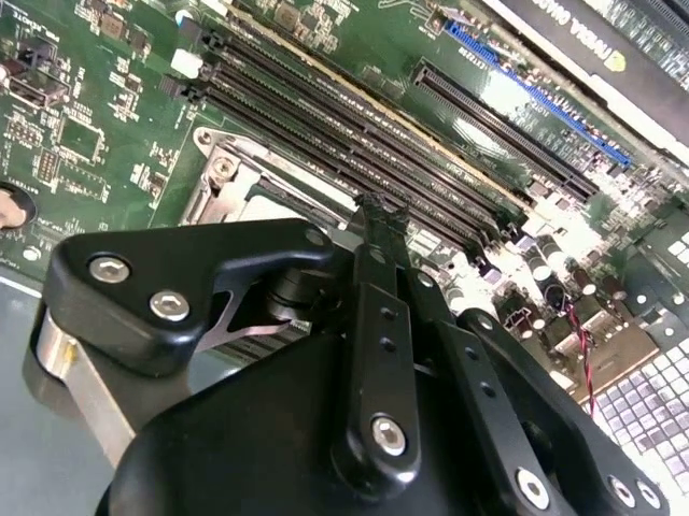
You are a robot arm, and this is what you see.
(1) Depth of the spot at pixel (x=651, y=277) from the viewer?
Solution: 19.6 centimetres.
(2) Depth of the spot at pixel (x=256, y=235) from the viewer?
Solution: 10.1 centimetres.
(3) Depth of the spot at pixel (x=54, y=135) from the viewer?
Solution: 17.7 centimetres.
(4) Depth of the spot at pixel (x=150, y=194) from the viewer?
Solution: 19.1 centimetres.
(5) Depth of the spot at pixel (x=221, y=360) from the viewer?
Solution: 24.4 centimetres.
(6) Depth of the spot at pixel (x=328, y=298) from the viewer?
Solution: 11.1 centimetres.
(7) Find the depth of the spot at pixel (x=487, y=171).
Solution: 17.9 centimetres.
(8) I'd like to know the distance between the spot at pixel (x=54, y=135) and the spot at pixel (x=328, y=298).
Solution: 14.8 centimetres.
